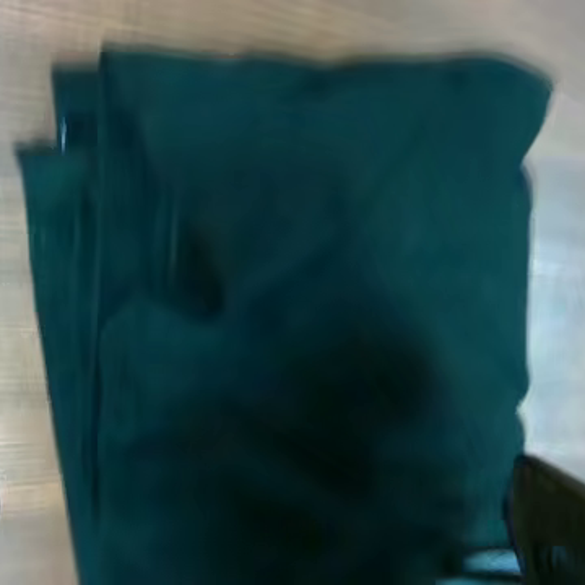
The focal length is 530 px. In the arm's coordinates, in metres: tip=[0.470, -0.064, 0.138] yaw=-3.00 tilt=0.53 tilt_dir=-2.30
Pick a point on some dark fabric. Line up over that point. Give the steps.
Dark fabric: at (280, 202)
Going straight down, the gripper lands at: (113, 330)
Error right in the image ≈ 0.081 m
Error up in the image ≈ 0.057 m
Image right, in the arm's axes = (cos(yaw), sin(yaw)) = (cos(-3.00), sin(-3.00)) = (-0.990, -0.141)
Image up, in the arm's axes = (-sin(yaw), cos(yaw)) = (0.141, -0.990)
Move = error right × image right + error up × image up = 0.081 × (-0.990, -0.141) + 0.057 × (0.141, -0.990) = (-0.072, -0.068) m
Goal = tip + move = (0.470, -0.064) + (-0.072, -0.068) = (0.398, -0.132) m
Distance to move = √((-0.072)² + (-0.068)²) = 0.099 m
Already lined up (within 0.02 m)? 0.099 ≥ 0.02, so no
